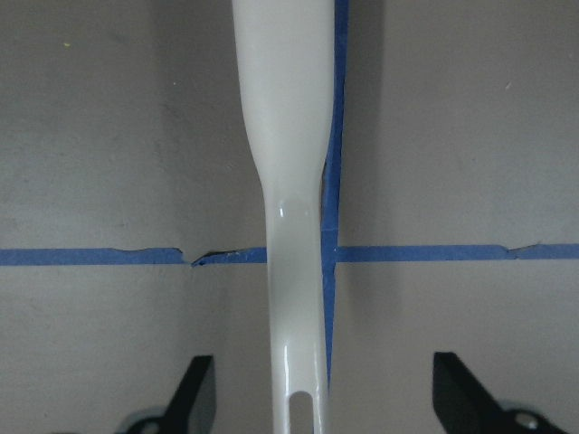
Guess how far point (375, 329) is from the lens. Answer: approximately 260 millimetres
Point (120, 111) closer than 100 millimetres to the lens? Write 1 for yes and 0 for no. Answer: 0
how far away is point (436, 64) from the camera in this shot Answer: approximately 215 millimetres
Tell me the distance from the camera to point (185, 198). Answer: approximately 228 millimetres
What's the straight distance from point (436, 64) over to point (490, 30)? Answer: approximately 31 millimetres
